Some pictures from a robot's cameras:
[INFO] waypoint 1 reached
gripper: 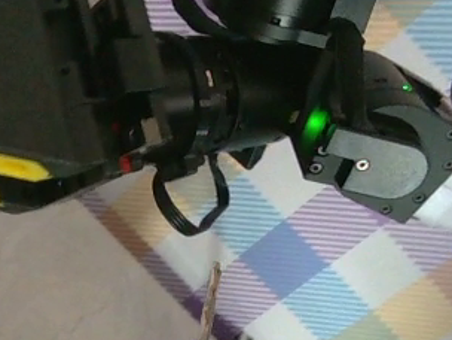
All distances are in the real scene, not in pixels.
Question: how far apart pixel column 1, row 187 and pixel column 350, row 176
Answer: Around 15.4 cm.

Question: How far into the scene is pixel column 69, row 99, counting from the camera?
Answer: Somewhere near 19.0 cm.

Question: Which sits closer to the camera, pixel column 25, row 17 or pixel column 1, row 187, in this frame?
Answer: That's pixel column 25, row 17.

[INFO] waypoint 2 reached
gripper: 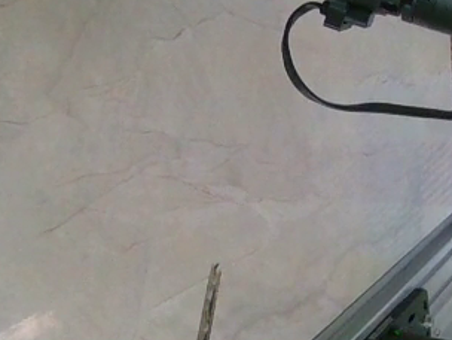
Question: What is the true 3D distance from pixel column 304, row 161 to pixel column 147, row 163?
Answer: approx 15.7 cm

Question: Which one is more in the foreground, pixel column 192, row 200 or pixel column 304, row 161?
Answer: Pixel column 192, row 200 is closest.

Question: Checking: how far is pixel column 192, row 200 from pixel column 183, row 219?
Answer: About 1.3 cm apart.

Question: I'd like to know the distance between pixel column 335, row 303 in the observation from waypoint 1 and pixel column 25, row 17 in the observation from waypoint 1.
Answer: Approximately 70.8 cm.

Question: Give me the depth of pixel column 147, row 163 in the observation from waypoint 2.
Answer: Depth: 31.0 cm.

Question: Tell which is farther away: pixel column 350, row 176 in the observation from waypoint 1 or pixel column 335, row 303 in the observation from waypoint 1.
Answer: That would be pixel column 335, row 303 in the observation from waypoint 1.

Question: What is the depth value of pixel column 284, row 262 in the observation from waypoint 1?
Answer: Somewhere near 80.9 cm.

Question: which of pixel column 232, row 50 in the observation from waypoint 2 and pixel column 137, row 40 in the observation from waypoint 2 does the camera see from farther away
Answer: Pixel column 232, row 50 in the observation from waypoint 2, I'd say.

